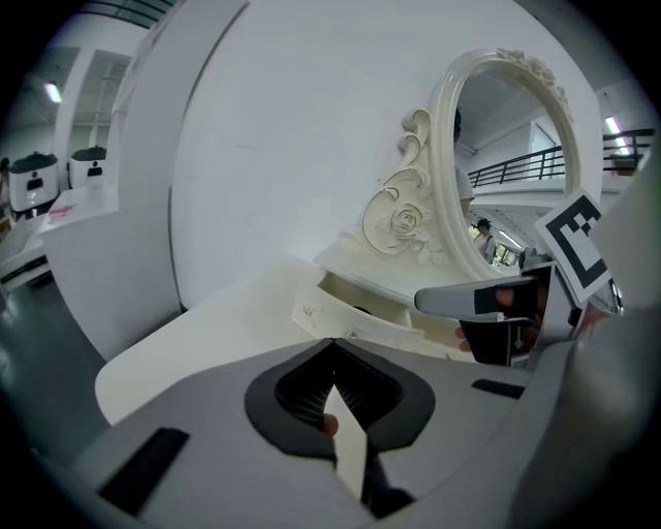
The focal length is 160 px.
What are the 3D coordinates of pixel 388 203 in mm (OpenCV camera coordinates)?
(112, -121, 287)

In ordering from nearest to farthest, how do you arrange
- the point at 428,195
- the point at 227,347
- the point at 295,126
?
the point at 227,347 < the point at 428,195 < the point at 295,126

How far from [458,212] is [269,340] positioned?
0.386m

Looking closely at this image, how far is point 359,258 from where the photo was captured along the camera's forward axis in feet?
0.974

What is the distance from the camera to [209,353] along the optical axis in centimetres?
13.3

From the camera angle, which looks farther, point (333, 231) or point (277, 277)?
point (333, 231)

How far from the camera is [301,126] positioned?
0.304 m

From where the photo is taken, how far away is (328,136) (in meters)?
0.299

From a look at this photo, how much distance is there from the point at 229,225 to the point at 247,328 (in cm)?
39.8

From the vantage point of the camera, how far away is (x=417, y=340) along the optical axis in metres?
0.172

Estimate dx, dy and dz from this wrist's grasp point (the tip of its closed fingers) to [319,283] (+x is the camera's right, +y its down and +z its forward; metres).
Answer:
(-0.025, -0.027, 0.096)

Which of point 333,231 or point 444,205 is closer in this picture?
point 444,205

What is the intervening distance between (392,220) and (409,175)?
0.096 metres

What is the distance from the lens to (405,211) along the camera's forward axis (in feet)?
0.896

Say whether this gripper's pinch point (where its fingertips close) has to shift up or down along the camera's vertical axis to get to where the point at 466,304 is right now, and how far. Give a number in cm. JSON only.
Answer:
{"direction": "up", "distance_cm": 2.1}

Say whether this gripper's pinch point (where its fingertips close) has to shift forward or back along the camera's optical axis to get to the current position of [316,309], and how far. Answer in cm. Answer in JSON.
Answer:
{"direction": "forward", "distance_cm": 7.9}

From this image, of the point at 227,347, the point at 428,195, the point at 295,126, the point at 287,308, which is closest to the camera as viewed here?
the point at 227,347

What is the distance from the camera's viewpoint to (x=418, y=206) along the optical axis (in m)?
0.275

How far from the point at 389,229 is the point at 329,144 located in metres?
0.239

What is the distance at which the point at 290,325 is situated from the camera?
0.693 feet

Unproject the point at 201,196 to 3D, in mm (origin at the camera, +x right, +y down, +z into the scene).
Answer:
(-470, -243, 440)

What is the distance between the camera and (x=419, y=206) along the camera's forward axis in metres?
0.275

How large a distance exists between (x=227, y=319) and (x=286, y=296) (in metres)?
0.105

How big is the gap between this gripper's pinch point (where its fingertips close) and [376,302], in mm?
143

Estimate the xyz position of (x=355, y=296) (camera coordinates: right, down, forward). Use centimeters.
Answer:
(3.8, 5.2, 24.7)

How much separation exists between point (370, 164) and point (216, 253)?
577mm
